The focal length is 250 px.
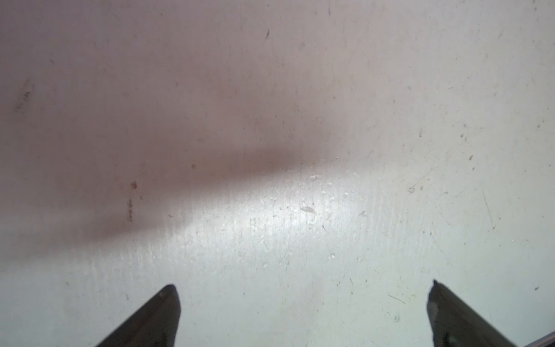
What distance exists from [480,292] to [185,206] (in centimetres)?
26.2

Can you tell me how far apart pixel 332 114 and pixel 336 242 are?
0.07m

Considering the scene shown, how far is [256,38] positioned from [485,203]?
20.8 centimetres

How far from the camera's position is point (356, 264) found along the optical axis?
168 millimetres

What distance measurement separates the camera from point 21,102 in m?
0.10

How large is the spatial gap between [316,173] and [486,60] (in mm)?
137

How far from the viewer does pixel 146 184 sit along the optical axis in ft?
0.39

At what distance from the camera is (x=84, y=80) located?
0.10 m

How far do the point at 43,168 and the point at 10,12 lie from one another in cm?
5.2

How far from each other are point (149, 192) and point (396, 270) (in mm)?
167

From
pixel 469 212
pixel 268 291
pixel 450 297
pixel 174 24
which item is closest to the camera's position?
pixel 450 297

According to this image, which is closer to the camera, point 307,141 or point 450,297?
point 450,297

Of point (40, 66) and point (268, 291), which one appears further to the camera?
point (268, 291)

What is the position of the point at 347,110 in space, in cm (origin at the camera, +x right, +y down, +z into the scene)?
(3.9, -3.3, 13.6)

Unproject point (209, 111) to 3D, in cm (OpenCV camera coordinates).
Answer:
(-3.1, -2.7, 11.8)

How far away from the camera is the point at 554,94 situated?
17.8cm

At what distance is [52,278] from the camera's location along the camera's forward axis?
121 millimetres

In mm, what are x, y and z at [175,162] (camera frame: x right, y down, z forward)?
(-46, -5, 121)

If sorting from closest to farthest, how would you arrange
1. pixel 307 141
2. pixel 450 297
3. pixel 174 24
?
pixel 450 297 → pixel 174 24 → pixel 307 141

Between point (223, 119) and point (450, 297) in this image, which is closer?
point (450, 297)

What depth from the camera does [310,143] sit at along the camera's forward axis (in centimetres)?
13.5

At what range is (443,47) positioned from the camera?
0.14 m

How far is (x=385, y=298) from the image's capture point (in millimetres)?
186
